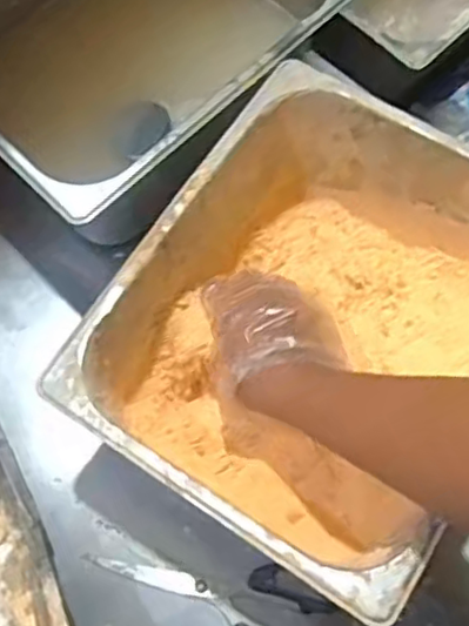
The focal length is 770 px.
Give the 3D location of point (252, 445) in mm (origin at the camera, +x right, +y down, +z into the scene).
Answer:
(14, 106, 617)

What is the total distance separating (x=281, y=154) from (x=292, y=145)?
12mm

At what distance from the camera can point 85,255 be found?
69.4 centimetres

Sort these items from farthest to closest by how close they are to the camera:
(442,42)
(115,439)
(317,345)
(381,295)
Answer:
(442,42) → (381,295) → (317,345) → (115,439)

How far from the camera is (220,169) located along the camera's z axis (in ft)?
1.881

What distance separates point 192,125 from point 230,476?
0.276 meters

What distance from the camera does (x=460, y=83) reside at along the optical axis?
0.956m

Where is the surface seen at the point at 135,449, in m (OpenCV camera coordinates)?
(-0.063, 0.087, 0.490)

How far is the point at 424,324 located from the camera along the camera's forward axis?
64.9 cm

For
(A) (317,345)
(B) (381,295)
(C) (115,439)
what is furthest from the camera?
(B) (381,295)

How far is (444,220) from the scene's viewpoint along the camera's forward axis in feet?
2.077

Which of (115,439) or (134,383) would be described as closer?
(115,439)

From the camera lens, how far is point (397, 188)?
2.078 feet

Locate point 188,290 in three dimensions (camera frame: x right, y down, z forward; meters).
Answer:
(-0.038, -0.018, 0.626)

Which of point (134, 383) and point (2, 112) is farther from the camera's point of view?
point (2, 112)

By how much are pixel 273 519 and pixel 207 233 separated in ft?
0.747

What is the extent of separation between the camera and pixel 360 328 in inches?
25.50

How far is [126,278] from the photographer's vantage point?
1.737ft

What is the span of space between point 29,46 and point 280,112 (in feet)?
0.972

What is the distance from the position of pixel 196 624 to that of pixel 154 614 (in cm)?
3.3

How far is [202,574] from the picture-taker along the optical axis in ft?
1.962

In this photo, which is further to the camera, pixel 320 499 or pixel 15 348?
pixel 15 348

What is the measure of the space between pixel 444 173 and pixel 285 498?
10.97 inches
